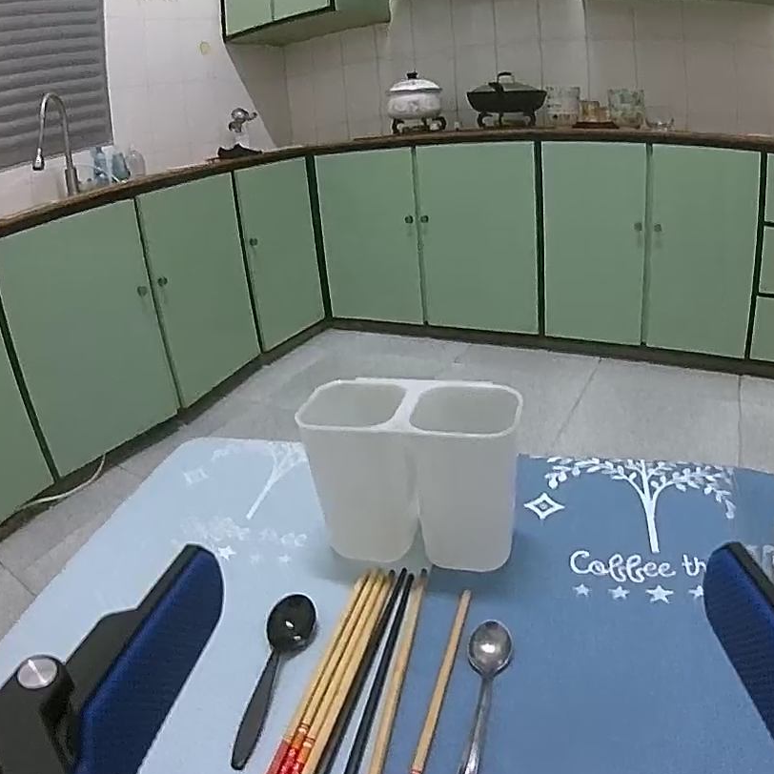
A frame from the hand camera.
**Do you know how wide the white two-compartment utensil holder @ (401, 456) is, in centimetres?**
14.2 cm

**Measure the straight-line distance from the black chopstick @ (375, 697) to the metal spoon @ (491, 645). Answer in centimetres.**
8.1 cm

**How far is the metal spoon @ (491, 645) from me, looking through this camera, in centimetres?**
34.8 cm

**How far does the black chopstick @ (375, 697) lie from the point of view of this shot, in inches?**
12.5 in

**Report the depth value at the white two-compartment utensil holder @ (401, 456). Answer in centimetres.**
38.5 cm

